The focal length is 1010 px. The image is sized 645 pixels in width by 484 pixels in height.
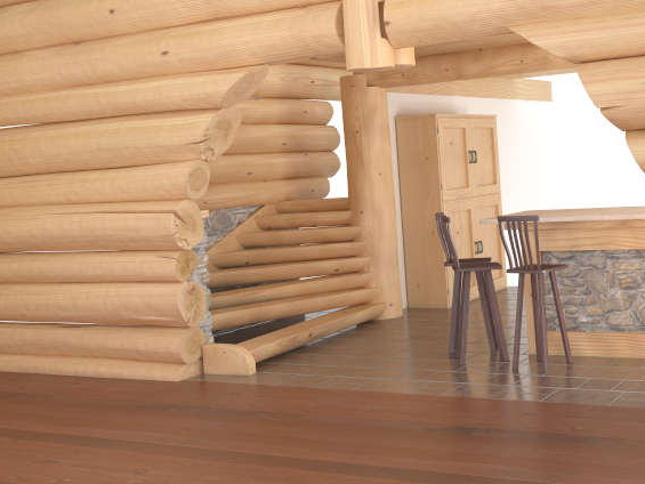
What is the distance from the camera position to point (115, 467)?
22.1 ft

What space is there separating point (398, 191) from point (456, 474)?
705 centimetres

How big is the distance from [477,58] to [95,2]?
4.12 m

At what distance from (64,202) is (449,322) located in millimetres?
4328

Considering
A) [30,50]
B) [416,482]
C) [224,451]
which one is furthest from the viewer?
[30,50]

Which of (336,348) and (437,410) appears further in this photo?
(336,348)

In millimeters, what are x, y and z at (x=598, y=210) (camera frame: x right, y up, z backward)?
(2592, 290, -9337)

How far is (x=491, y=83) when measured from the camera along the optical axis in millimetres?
15106

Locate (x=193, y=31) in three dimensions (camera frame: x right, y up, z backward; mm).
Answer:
(-1137, 1861, -8966)

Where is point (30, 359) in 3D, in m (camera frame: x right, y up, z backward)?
(-2.89, -1.15, -10.46)

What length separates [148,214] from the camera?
9382 mm

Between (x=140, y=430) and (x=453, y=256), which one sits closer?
(x=140, y=430)

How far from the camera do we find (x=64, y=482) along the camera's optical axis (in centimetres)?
652

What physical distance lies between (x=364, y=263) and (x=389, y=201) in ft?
2.61

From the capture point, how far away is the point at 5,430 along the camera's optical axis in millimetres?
8032

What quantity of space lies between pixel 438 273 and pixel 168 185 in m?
4.34

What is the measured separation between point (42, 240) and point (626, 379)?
5671mm

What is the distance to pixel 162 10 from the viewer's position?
30.0 feet

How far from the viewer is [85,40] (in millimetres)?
9875

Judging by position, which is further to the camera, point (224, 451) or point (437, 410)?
point (437, 410)

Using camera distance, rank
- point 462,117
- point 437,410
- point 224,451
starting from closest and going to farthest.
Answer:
1. point 224,451
2. point 437,410
3. point 462,117

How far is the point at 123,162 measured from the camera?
975 centimetres

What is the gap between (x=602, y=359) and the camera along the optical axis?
28.8 ft
